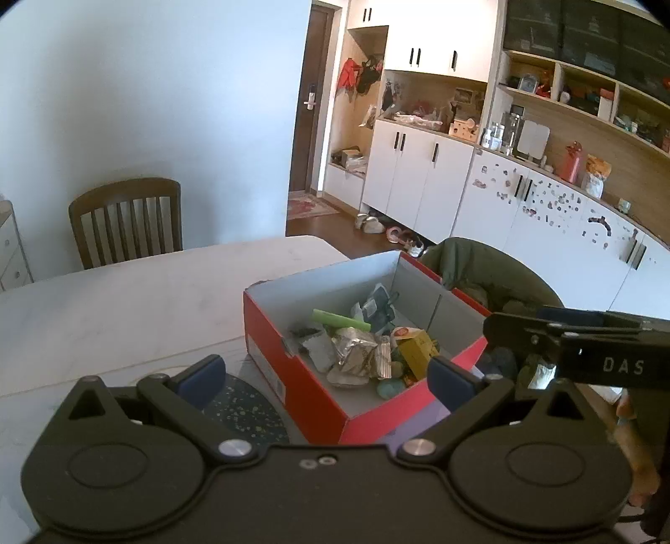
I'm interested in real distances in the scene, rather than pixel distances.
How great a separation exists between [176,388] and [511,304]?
0.786 metres

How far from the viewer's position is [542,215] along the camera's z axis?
142.5 centimetres

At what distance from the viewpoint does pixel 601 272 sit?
1.198 m

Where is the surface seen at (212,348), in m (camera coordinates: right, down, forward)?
(-0.168, 0.090, 0.398)

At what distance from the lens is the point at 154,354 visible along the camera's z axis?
367 mm

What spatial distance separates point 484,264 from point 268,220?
958 mm

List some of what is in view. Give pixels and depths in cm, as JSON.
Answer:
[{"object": "wooden chair", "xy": [126, 222], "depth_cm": 93.0}, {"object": "dark speckled mat", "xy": [247, 414], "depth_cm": 32.3}, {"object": "worktop", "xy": [126, 301], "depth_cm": 43.8}, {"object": "red box", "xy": [293, 377], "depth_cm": 29.0}]

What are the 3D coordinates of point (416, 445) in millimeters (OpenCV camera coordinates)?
(18, 36, 61)

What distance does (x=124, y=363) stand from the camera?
13.45 inches

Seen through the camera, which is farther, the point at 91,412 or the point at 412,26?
the point at 412,26

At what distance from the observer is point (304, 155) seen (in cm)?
291.1

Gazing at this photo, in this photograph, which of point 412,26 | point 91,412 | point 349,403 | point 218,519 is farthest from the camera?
point 412,26

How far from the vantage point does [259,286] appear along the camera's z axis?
351mm

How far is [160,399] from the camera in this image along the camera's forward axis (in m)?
0.074

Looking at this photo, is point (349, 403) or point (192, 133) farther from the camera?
point (192, 133)

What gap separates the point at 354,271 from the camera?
0.441 m

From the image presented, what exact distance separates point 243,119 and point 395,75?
1.696m

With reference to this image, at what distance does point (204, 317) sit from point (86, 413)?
40.3 centimetres
